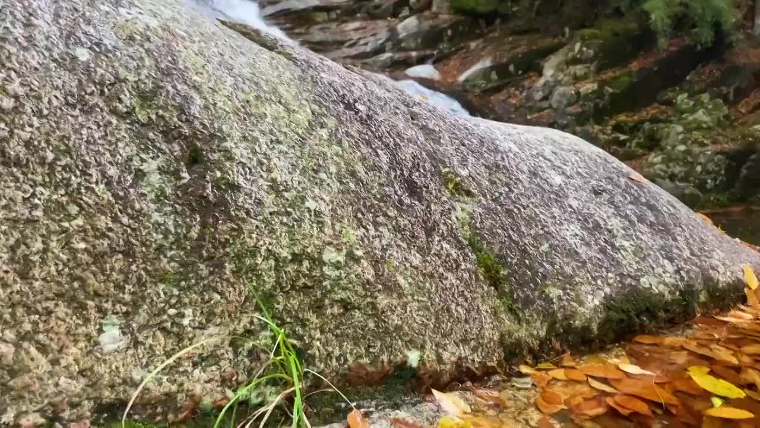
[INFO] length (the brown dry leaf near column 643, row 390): 4 inches
